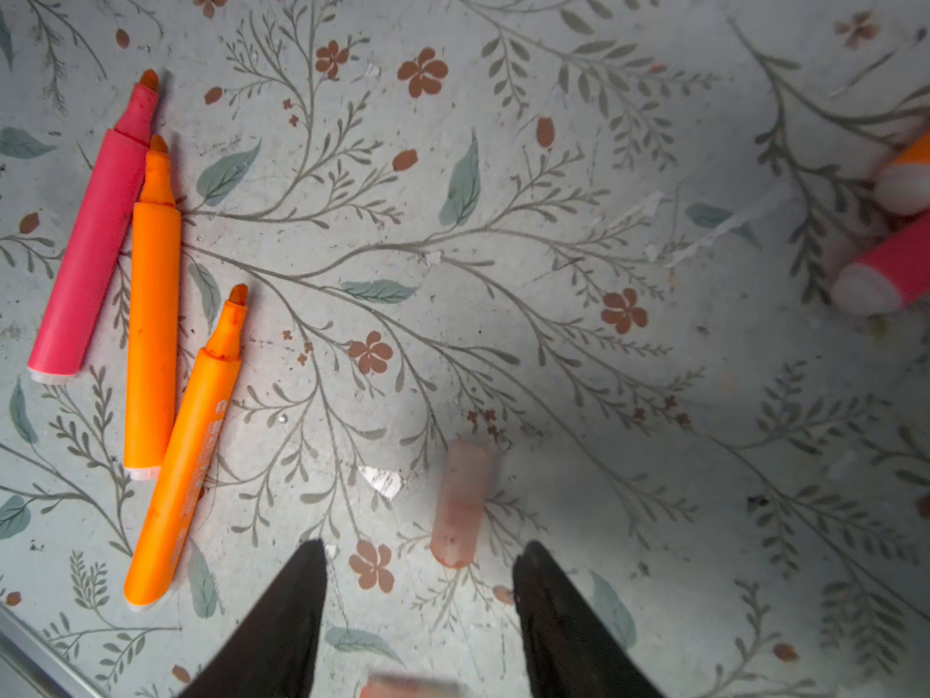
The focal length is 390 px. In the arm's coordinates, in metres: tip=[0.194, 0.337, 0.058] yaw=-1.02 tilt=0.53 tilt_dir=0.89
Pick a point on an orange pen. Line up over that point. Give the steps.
Orange pen: pixel (192, 444)
Spot straight below the gripper: (439, 505)
Gap right in the image ≈ -0.091 m
Gap up in the image ≈ 0.017 m
Image right, in the arm's axes = (cos(yaw), sin(yaw)) = (cos(-1.02), sin(-1.02)) = (0.523, -0.852)
Image up, in the arm's axes = (-sin(yaw), cos(yaw)) = (0.852, 0.523)
Move = gap right × image right + gap up × image up = -0.091 × (0.523, -0.852) + 0.017 × (0.852, 0.523) = (-0.033, 0.086) m
Target = tip + move = (0.194, 0.337) + (-0.033, 0.086) = (0.161, 0.423) m
Length of the move = √((-0.033)² + 0.086²) = 0.092 m
Lined up before moving (within 0.02 m)? 0.092 ≥ 0.02, so no
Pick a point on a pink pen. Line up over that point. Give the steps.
Pink pen: pixel (79, 289)
Spot straight below the gripper: (439, 505)
Gap right in the image ≈ -0.141 m
Gap up in the image ≈ 0.072 m
Image right, in the arm's axes = (cos(yaw), sin(yaw)) = (cos(-1.02), sin(-1.02)) = (0.523, -0.852)
Image up, in the arm's axes = (-sin(yaw), cos(yaw)) = (0.852, 0.523)
Move = gap right × image right + gap up × image up = -0.141 × (0.523, -0.852) + 0.072 × (0.852, 0.523) = (-0.012, 0.158) m
Target = tip + move = (0.194, 0.337) + (-0.012, 0.158) = (0.182, 0.495) m
Length of the move = √((-0.012)² + 0.158²) = 0.158 m
Lined up before moving (within 0.02 m)? 0.158 ≥ 0.02, so no
